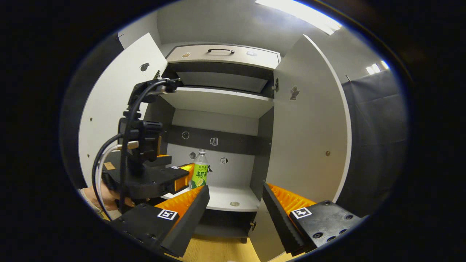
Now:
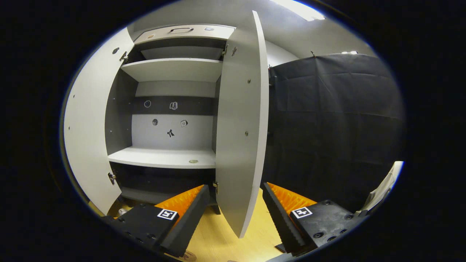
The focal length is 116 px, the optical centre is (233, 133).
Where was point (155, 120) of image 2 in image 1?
[193, 153]
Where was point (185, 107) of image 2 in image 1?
[226, 145]
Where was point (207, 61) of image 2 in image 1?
[253, 97]
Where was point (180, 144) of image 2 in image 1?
[217, 181]
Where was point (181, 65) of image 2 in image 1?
[225, 99]
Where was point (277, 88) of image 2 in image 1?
hidden
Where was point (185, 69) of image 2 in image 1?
[229, 104]
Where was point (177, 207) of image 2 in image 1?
on the gripper
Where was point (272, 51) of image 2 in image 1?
hidden
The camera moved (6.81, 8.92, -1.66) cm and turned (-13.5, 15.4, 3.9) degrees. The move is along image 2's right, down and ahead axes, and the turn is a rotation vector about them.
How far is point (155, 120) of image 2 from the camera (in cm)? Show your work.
Match in image 1: (193, 153)
Lens distortion: too large to triangulate
Depth ≈ 50.6 cm
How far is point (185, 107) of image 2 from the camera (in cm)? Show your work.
Match in image 1: (226, 145)
Lens distortion: too large to triangulate
Depth ≈ 55.9 cm
